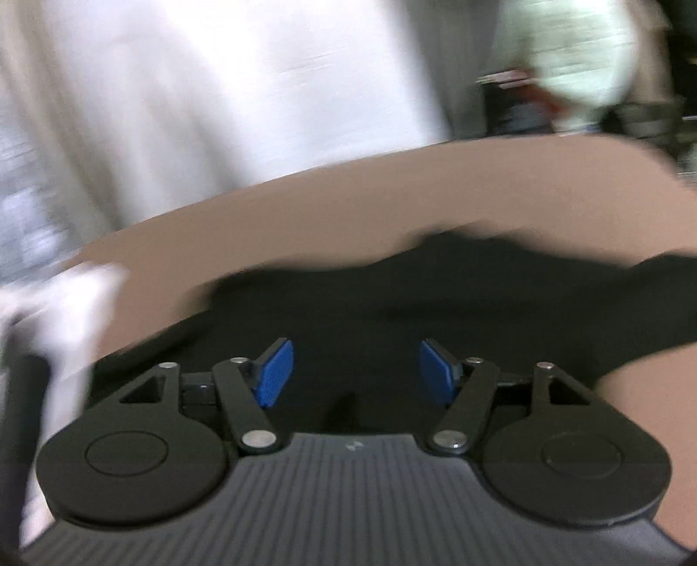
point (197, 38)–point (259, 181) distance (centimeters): 39
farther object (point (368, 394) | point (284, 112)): point (284, 112)
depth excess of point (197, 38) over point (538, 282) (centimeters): 26
